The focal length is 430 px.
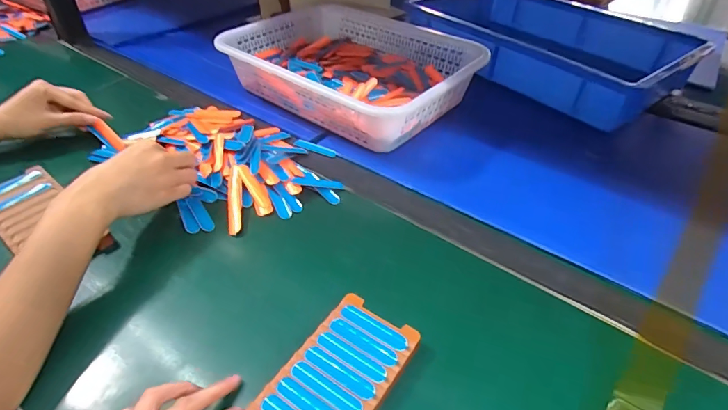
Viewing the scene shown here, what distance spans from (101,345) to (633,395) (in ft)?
1.38

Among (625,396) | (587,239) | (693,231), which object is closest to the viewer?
(625,396)

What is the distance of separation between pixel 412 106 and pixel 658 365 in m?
0.35

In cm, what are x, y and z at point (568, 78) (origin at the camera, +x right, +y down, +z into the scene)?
(29.1, -18.1, 61.1)

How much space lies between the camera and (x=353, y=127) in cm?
54.9

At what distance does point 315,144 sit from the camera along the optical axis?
0.57 meters

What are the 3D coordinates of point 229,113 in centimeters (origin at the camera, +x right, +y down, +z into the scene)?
(-20.4, -13.9, 64.4)

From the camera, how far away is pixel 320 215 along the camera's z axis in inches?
18.79

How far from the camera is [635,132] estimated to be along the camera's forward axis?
0.62 m

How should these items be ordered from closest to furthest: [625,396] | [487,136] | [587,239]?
[625,396]
[587,239]
[487,136]

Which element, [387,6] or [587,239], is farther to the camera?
[387,6]

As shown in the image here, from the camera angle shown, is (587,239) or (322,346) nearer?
(322,346)

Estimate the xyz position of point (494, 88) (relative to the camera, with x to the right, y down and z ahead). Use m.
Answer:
(0.204, -0.183, 0.670)

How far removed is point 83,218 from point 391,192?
0.30 metres

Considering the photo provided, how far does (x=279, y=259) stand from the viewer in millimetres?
430

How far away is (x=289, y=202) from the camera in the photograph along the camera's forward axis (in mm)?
484

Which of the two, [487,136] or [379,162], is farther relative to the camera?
[487,136]

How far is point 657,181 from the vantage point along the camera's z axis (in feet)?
1.66

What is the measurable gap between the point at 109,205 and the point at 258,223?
0.470 ft

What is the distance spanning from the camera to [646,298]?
36.0cm

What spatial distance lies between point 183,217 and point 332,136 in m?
0.23

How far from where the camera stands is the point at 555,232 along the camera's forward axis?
453mm

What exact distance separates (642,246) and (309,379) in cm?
34.3
